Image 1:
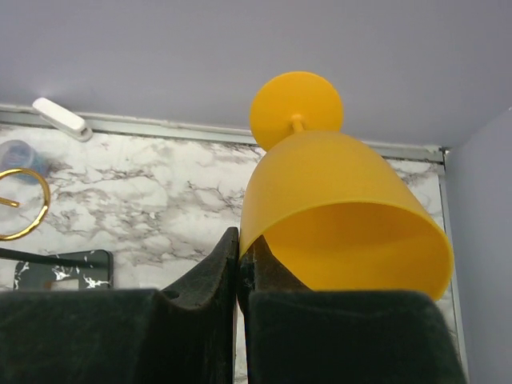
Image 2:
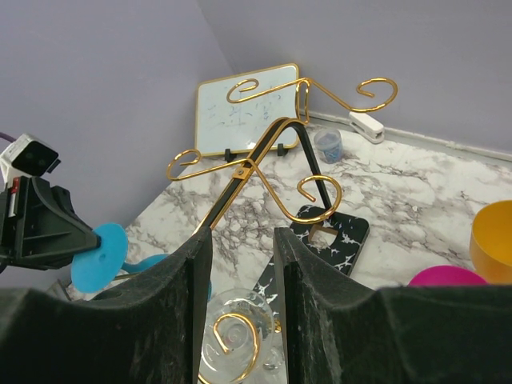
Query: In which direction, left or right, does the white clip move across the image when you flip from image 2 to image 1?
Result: Left
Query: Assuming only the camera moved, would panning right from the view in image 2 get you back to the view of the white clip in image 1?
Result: Yes
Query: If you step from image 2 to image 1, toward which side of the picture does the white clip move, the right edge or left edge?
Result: Left edge
